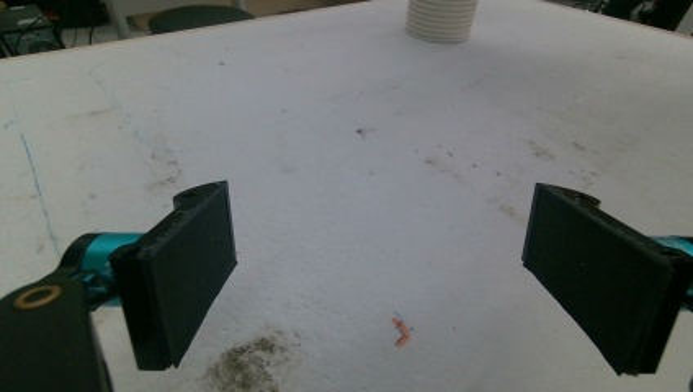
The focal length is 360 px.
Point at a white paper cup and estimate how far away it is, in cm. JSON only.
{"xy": [438, 18], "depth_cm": 36.2}
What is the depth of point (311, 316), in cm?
13.5
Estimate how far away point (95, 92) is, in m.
0.258
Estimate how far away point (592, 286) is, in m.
0.077
